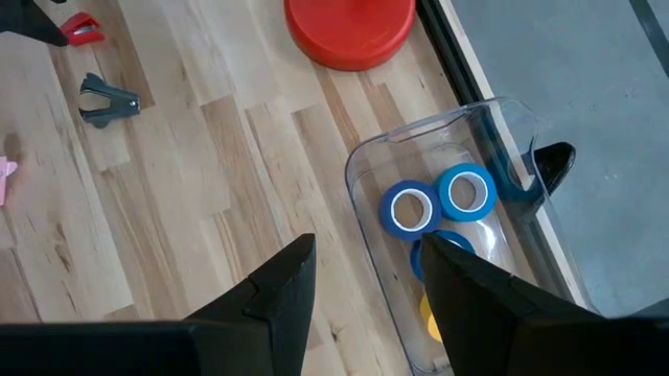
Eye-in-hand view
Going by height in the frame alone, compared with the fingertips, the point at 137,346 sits lower.
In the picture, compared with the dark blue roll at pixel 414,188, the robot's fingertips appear lower.
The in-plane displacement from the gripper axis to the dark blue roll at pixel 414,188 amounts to 6.5 centimetres to the right and 6.6 centimetres down.
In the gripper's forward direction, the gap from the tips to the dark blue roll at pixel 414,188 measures 22.9 centimetres.
